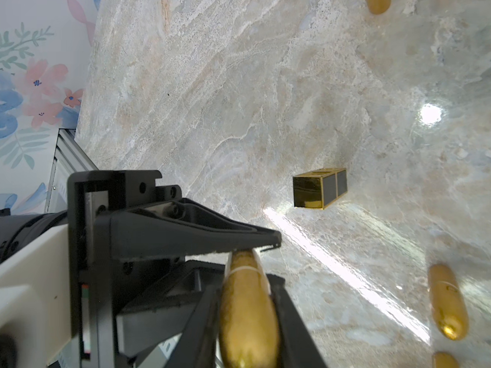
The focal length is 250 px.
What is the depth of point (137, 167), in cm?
42.8
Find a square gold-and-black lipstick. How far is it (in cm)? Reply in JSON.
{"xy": [319, 188], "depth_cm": 18.0}
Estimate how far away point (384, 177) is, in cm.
22.3
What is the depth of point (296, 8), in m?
0.262
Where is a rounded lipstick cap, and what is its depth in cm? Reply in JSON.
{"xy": [246, 305], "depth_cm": 7.5}
